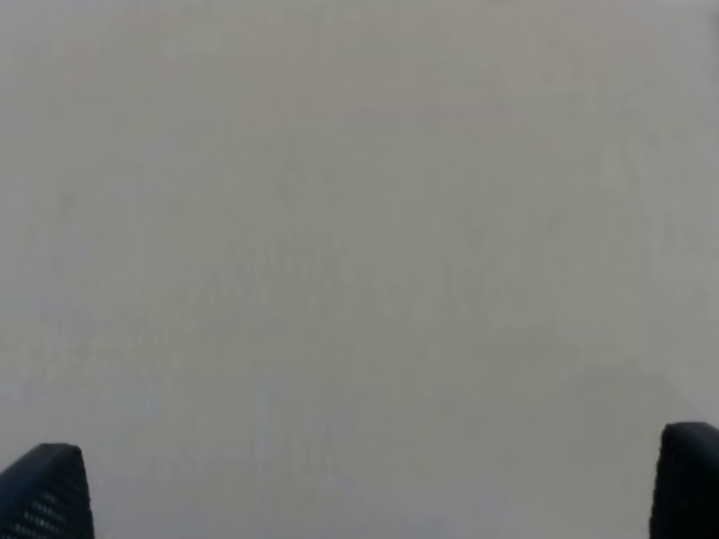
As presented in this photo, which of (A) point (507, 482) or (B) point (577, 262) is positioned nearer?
(A) point (507, 482)

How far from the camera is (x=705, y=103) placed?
503 mm

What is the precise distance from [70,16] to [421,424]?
33.7 centimetres

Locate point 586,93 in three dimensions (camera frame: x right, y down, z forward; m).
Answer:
(0.130, -0.101, 0.505)

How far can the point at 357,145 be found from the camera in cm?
47.9

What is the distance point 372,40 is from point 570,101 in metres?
0.123

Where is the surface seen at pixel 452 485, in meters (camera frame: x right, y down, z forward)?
(0.040, 0.092, 0.368)

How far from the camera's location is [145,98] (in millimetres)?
496

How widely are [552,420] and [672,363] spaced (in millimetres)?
66

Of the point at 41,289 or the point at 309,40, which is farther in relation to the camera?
the point at 309,40

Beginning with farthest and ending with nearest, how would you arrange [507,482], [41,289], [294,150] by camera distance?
1. [294,150]
2. [41,289]
3. [507,482]

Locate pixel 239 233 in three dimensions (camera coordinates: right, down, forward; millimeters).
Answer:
(-61, -18, 442)

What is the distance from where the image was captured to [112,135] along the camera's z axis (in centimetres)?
47.9

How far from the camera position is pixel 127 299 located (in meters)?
0.418

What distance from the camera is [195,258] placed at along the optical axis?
0.433 meters

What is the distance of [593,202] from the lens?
0.459 metres

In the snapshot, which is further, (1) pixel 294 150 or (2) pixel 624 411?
(1) pixel 294 150

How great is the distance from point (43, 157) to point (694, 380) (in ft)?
1.143

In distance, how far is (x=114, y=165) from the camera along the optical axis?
46.7 cm

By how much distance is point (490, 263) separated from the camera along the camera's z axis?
435 mm

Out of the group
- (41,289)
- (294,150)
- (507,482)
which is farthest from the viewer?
(294,150)

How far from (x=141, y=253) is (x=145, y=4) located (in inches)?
7.50

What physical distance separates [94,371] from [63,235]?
0.272ft
